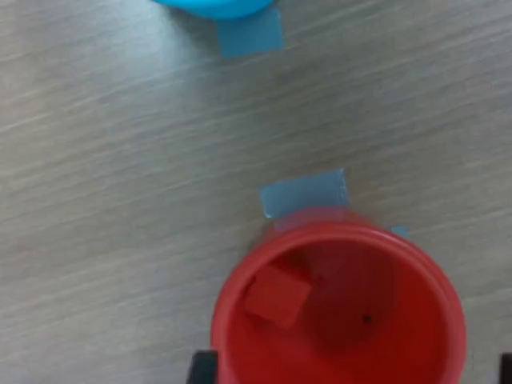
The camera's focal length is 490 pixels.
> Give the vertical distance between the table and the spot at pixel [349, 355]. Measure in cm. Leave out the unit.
1.5
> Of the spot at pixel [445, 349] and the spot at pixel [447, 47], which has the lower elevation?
spot at pixel [447, 47]
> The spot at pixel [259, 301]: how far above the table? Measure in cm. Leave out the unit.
3.4
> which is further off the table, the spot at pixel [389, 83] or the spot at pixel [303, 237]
spot at pixel [303, 237]
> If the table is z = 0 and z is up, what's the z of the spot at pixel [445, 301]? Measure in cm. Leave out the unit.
7.5
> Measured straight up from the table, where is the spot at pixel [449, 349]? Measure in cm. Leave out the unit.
7.3
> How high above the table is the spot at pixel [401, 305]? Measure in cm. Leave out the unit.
1.8
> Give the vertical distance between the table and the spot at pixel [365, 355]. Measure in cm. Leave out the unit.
2.0
